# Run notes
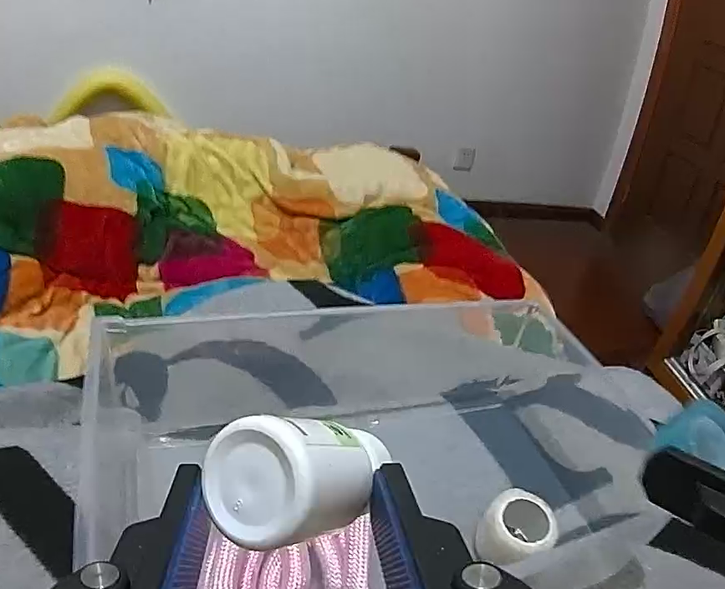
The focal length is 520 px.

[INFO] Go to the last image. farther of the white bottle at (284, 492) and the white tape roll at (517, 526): white tape roll
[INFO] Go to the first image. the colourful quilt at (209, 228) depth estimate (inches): 28.2
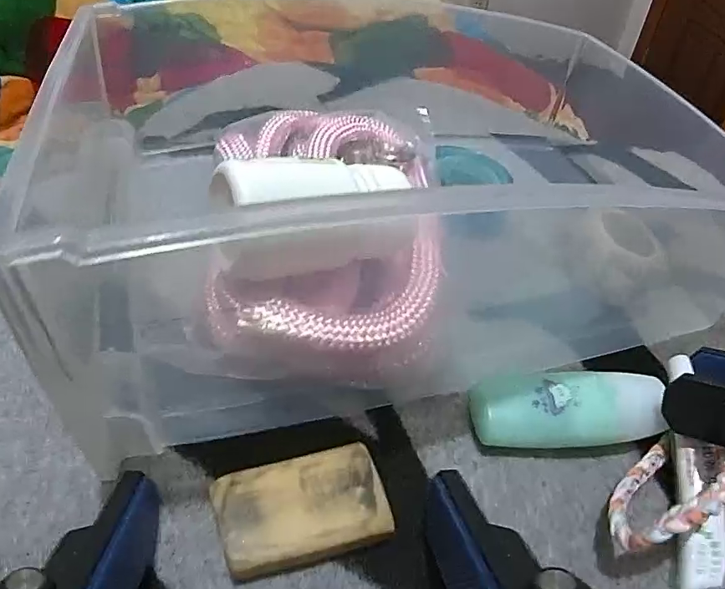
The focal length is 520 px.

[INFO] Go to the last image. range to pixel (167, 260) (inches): 2.9
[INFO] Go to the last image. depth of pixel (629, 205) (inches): 4.2
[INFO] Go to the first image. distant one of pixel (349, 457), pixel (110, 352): pixel (110, 352)
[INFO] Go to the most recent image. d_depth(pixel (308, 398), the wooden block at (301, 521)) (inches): 0.8
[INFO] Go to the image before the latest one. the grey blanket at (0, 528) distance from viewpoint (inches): 7.0
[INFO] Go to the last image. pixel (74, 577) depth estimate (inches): 2.6
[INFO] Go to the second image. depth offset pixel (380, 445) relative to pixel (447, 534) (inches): 1.4
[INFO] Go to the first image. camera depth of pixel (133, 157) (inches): 26.3
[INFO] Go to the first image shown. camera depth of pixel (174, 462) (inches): 9.5
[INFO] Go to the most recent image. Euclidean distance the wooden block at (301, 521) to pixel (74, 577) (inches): 2.1
